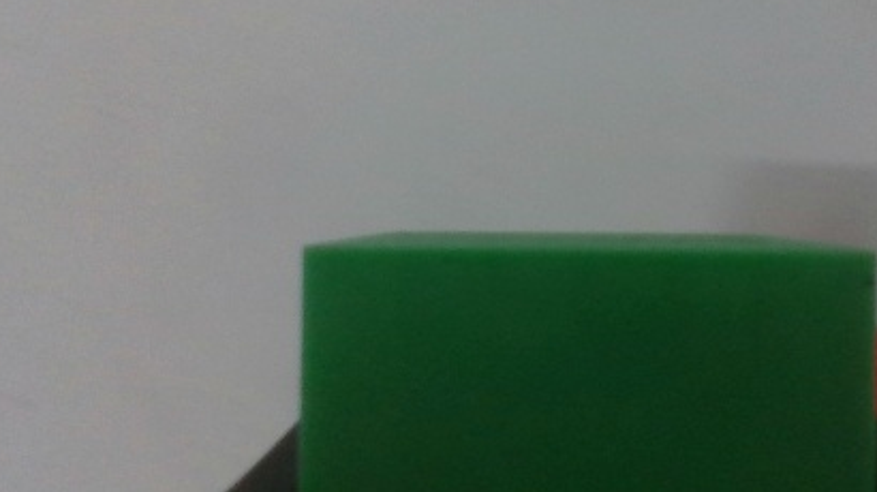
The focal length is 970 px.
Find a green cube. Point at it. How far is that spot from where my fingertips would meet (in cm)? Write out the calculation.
Where the fingertips would meet: at (579, 466), depth ≈ 11.9 cm
Green cube: at (587, 418), depth ≈ 8.9 cm
Forward = object depth − fingertip depth = 8.9 − 11.9 = -3.0 cm
Right of the fingertips ≈ 0.0 cm
Down from the fingertips ≈ -1.2 cm
Straight-line distance = √(forward² + right² + down²) = √((-3.0)² + 0.0² + (-1.2)²) = 3.2 cm
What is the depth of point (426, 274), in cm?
9.1
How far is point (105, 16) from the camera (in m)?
0.26
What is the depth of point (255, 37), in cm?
26.7
